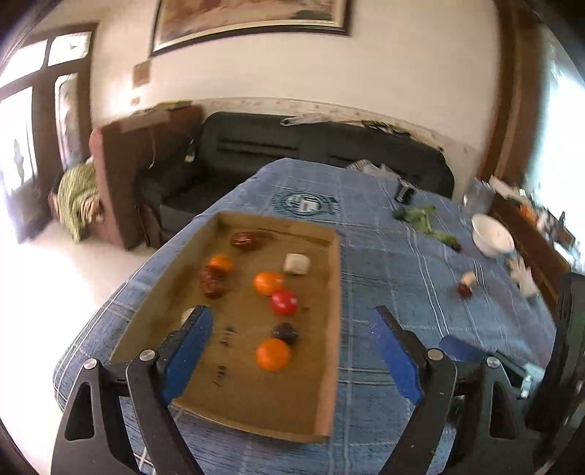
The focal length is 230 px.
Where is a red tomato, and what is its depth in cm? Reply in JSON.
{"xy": [284, 302], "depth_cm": 24.6}
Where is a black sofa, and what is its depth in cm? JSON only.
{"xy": [292, 146], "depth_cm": 135.5}
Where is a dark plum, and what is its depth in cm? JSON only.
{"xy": [286, 333], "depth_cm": 22.0}
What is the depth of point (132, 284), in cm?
25.1
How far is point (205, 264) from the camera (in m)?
0.309
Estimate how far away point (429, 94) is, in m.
1.100
